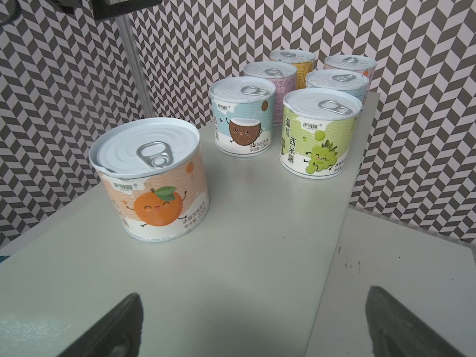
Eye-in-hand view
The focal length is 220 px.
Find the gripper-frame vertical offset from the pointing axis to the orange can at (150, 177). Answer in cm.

2.6 cm up

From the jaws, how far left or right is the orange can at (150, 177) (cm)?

5.4 cm left

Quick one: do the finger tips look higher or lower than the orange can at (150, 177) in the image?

Lower

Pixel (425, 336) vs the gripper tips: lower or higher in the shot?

Lower

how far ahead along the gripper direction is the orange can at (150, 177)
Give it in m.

Approximately 0.061 m

